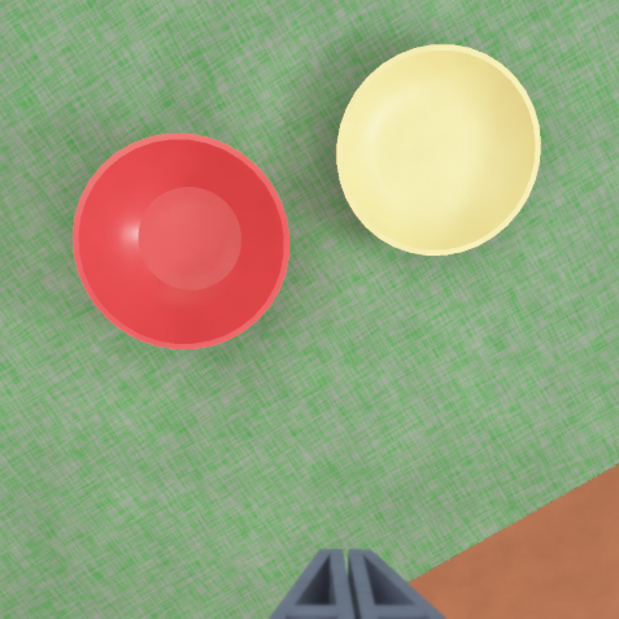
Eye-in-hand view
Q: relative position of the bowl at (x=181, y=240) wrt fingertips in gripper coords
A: 2.9 in to the left, 1.4 in up, 10.7 in forward
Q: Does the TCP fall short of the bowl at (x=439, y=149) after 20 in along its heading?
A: No
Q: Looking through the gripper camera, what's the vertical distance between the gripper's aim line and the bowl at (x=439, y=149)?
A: 3.4 in up
